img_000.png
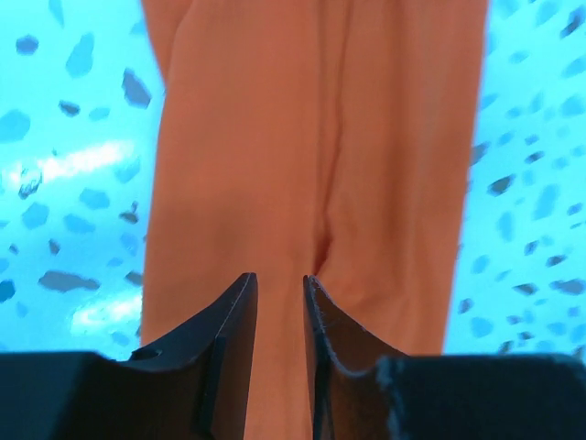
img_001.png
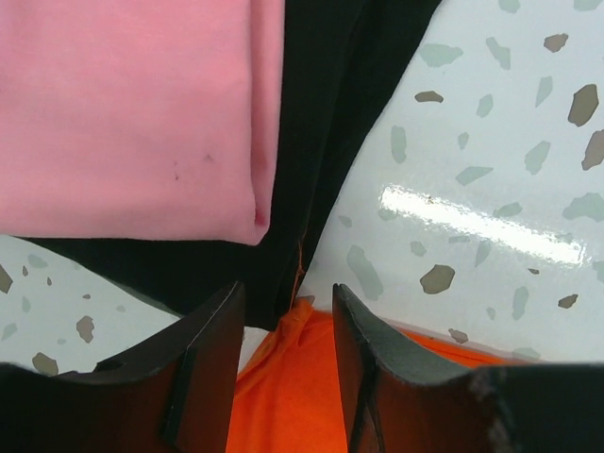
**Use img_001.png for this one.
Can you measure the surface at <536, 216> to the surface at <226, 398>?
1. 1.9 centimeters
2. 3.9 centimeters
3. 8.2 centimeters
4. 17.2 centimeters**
4

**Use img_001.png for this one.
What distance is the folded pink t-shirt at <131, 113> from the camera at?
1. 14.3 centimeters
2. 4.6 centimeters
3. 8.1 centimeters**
1

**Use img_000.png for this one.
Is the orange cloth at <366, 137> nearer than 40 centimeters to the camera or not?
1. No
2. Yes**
2

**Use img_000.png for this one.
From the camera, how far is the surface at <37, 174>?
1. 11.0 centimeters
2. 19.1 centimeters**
2

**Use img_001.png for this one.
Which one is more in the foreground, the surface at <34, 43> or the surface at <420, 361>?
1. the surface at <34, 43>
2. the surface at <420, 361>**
2

